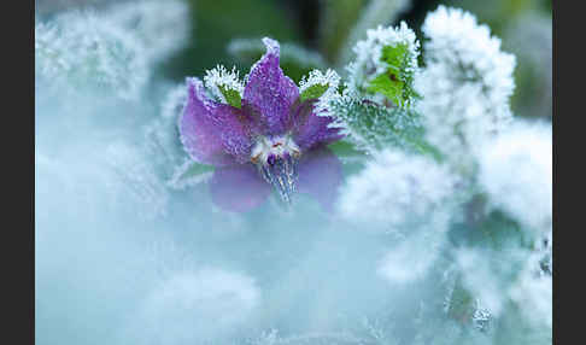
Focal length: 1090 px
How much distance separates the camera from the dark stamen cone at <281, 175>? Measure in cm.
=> Roughly 16.5 centimeters from the viewpoint.
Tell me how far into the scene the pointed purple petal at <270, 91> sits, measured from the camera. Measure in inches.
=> 6.3 inches from the camera.
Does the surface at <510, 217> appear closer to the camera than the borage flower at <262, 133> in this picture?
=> yes
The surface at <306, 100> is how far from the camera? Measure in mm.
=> About 162 millimeters from the camera.
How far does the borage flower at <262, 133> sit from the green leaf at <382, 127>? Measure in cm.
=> roughly 2.2 centimeters
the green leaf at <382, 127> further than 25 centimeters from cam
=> no
